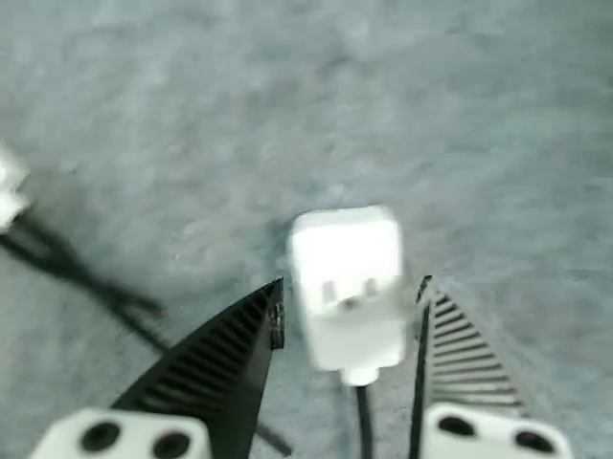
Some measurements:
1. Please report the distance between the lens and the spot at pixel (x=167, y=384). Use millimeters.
Around 86 mm.
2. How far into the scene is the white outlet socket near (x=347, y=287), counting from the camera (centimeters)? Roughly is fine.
Around 11 cm.
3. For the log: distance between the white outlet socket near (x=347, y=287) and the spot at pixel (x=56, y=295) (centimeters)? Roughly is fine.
Around 11 cm.
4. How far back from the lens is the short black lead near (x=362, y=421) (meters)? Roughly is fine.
Around 0.16 m.
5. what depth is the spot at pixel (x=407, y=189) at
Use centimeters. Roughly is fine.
Around 13 cm.
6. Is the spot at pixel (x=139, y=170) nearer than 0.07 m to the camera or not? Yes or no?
No.
